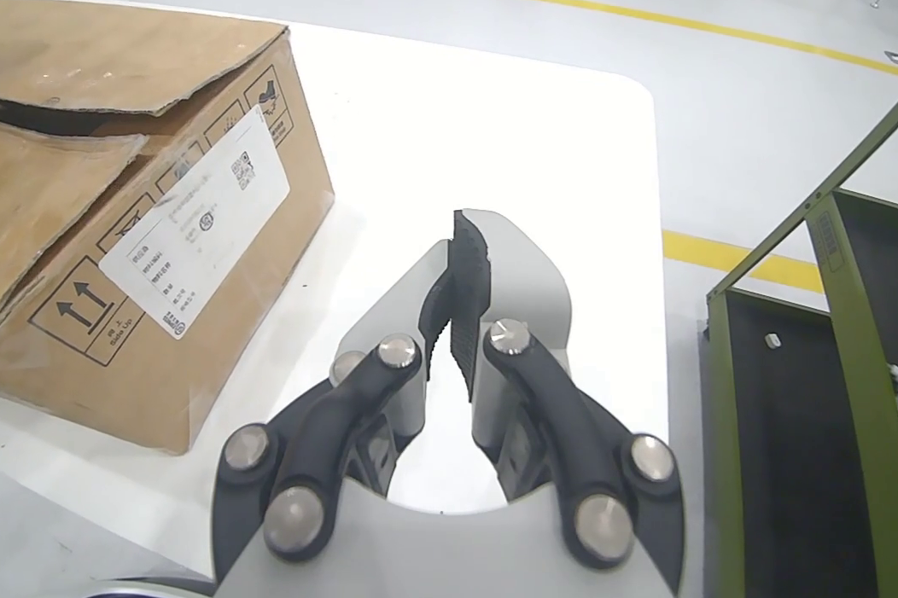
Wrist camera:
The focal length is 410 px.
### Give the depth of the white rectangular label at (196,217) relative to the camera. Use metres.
That's 0.233 m.

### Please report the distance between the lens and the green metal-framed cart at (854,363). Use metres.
0.495 m from the camera.

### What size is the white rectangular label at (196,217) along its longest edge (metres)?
I make the white rectangular label at (196,217) about 0.128 m.

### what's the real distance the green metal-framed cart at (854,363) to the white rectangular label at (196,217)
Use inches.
I'd say 28.9 in.

